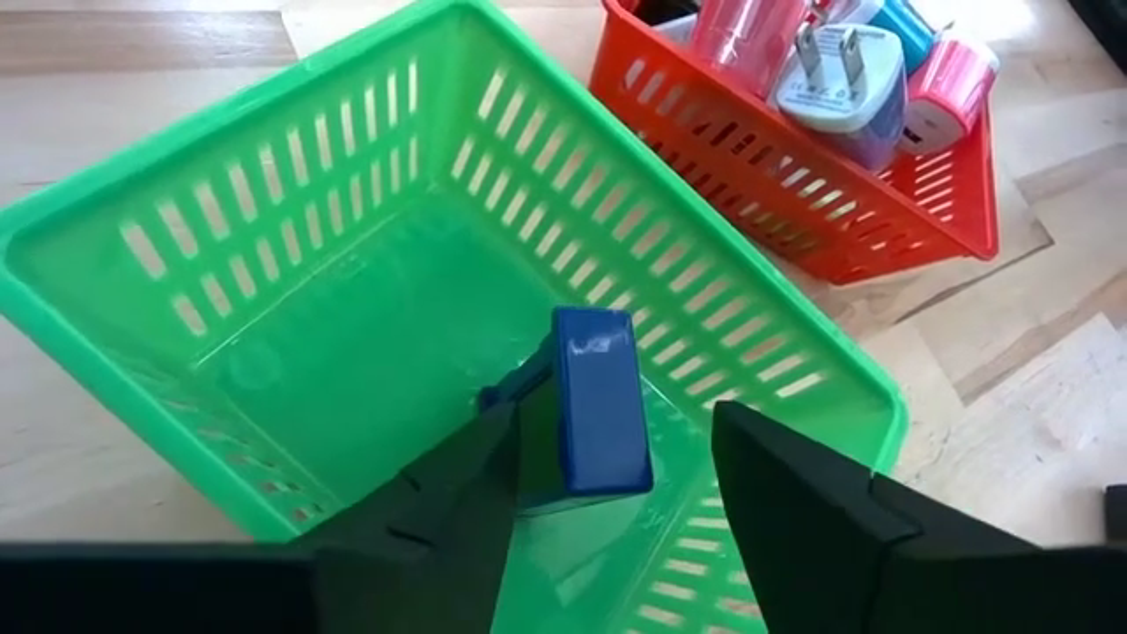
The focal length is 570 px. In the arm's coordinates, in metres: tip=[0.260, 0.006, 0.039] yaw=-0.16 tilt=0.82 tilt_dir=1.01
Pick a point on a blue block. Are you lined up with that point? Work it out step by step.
Blue block: pixel (596, 404)
Where the gripper would land, going straight down: (621, 422)
Offset right in the image ≈ -0.008 m
Offset up in the image ≈ 0.001 m
Image right, in the arm's axes = (cos(yaw), sin(yaw)) = (cos(-0.16), sin(-0.16)) = (0.987, -0.159)
Image up, in the arm's axes = (-sin(yaw), cos(yaw)) = (0.159, 0.987)
Move = offset right × image right + offset up × image up = -0.008 × (0.987, -0.159) + 0.001 × (0.159, 0.987) = (-0.008, 0.002) m
Target = tip + move = (0.260, 0.006) + (-0.008, 0.002) = (0.252, 0.008) m
Distance to move = √((-0.008)² + 0.002²) = 0.008 m
Lined up (within 0.02 m)? 0.008 < 0.02, so yes
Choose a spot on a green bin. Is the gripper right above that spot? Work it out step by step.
Green bin: pixel (265, 335)
Where the gripper would land, going straight down: (621, 422)
Offset right in the image ≈ -0.070 m
Offset up in the image ≈ 0.026 m
Image right, in the arm's axes = (cos(yaw), sin(yaw)) = (cos(-0.16), sin(-0.16)) = (0.987, -0.159)
Image up, in the arm's axes = (-sin(yaw), cos(yaw)) = (0.159, 0.987)
Move = offset right × image right + offset up × image up = -0.070 × (0.987, -0.159) + 0.026 × (0.159, 0.987) = (-0.065, 0.037) m
Target = tip + move = (0.260, 0.006) + (-0.065, 0.037) = (0.195, 0.043) m
Distance to move = √((-0.065)² + 0.037²) = 0.075 m
Lined up (within 0.02 m)? 0.075 ≥ 0.02, so no
